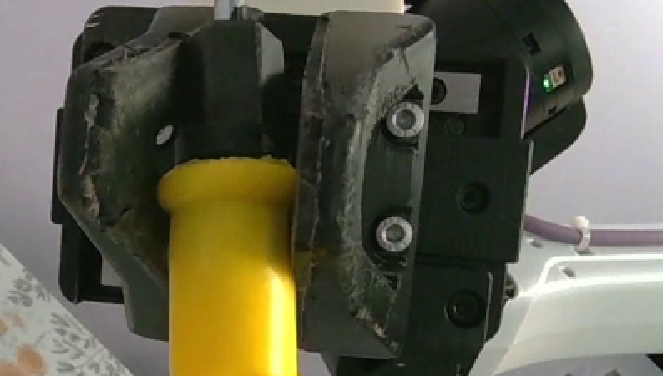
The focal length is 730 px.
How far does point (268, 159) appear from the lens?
8.8cm

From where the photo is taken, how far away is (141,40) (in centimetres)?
9.3

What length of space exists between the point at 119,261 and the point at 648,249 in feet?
1.035

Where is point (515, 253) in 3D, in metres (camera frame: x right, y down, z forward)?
(0.038, 0.014, 0.160)

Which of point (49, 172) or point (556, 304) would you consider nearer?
point (556, 304)

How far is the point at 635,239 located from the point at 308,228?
12.06 inches

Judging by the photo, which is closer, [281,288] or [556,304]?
[281,288]

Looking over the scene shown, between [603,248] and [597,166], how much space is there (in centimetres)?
38.1

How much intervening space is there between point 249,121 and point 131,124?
0.014 meters

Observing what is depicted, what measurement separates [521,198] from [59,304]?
0.553m

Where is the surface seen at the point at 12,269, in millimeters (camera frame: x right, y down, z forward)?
(-281, 71, 598)

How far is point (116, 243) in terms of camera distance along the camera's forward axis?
82mm

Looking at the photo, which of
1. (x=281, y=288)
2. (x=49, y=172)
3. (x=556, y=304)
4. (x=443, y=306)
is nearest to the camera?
(x=281, y=288)

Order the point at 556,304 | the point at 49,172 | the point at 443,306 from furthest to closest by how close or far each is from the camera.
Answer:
the point at 49,172 → the point at 556,304 → the point at 443,306

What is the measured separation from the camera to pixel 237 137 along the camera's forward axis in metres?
0.087

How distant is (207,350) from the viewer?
0.260 ft

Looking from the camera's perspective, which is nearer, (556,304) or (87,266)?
(87,266)

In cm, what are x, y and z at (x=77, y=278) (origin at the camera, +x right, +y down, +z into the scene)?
(-5.8, 2.0, 15.7)

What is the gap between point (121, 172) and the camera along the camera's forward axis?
0.265ft

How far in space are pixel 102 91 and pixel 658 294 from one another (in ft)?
1.017

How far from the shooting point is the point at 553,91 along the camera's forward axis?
0.235 m

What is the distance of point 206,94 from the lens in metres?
0.088

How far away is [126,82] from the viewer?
0.081 meters
